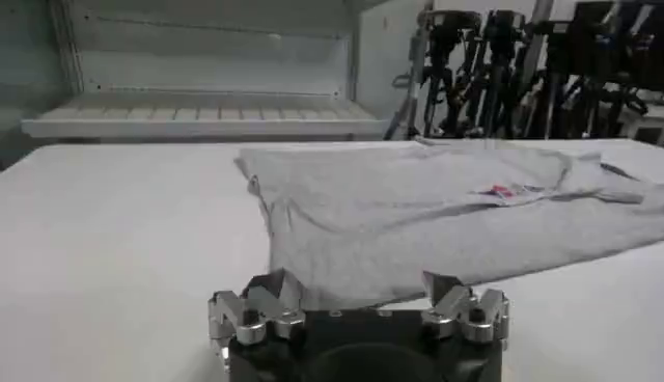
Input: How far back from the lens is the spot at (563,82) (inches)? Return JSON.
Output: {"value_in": 52.1}
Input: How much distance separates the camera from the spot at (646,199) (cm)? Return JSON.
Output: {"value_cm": 43.9}
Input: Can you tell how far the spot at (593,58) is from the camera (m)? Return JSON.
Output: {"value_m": 1.262}
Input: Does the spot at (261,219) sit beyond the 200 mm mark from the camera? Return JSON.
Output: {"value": true}
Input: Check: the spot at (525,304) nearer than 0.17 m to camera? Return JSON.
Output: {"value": false}
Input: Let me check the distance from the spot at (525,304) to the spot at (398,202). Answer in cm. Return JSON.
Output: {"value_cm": 16.8}
